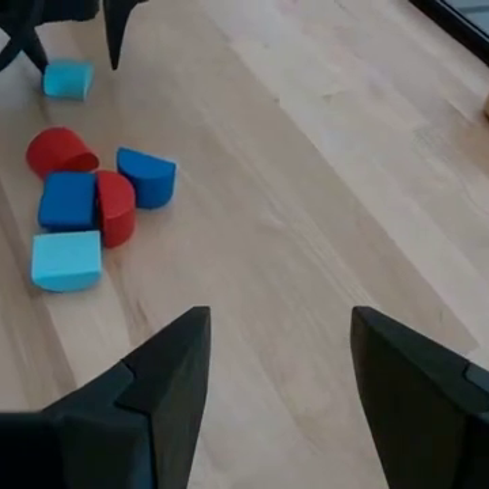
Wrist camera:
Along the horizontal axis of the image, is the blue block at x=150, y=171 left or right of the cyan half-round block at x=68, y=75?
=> Right.
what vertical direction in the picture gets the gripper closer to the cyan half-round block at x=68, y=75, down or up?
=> Up.
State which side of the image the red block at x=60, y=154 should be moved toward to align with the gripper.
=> Right.
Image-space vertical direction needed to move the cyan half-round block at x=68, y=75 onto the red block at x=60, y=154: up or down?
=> Down.
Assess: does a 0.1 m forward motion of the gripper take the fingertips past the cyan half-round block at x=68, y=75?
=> No.
